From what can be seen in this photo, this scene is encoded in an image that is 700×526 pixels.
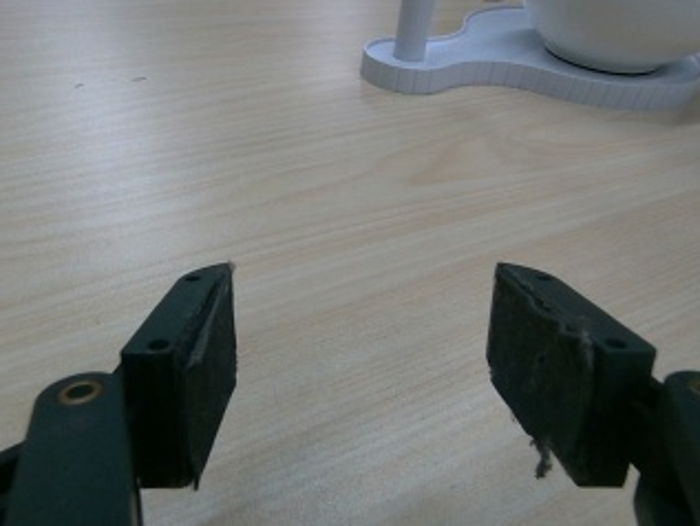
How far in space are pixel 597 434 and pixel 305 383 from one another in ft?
0.272

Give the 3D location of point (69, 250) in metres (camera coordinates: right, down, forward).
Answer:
(-0.100, -0.004, 0.165)

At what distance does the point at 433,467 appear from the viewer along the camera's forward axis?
12.5 cm

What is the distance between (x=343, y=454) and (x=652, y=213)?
0.187 metres

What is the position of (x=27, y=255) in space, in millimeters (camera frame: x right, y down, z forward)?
(-113, -3, 161)

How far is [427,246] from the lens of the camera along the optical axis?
0.190m

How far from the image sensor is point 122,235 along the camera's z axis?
0.174 metres

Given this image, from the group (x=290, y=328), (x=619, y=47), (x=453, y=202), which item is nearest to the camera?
(x=290, y=328)

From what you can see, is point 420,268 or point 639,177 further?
point 639,177

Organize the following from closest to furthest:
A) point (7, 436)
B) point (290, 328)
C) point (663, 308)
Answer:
1. point (7, 436)
2. point (290, 328)
3. point (663, 308)

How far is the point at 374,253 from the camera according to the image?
0.184 metres

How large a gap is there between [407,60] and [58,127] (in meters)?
0.202

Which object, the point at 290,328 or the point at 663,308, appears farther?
the point at 663,308

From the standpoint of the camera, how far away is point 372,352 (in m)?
0.149

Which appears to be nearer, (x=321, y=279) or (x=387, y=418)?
(x=387, y=418)

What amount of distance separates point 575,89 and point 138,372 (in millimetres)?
320

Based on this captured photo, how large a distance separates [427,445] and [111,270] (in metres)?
0.117

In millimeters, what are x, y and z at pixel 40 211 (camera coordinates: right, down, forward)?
(-120, -20, 179)

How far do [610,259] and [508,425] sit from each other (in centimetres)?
9.7

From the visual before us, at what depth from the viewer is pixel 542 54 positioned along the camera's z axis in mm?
331

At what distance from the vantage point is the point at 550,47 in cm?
32.5

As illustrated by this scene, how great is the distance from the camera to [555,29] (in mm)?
305

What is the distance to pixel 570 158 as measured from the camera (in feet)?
0.843
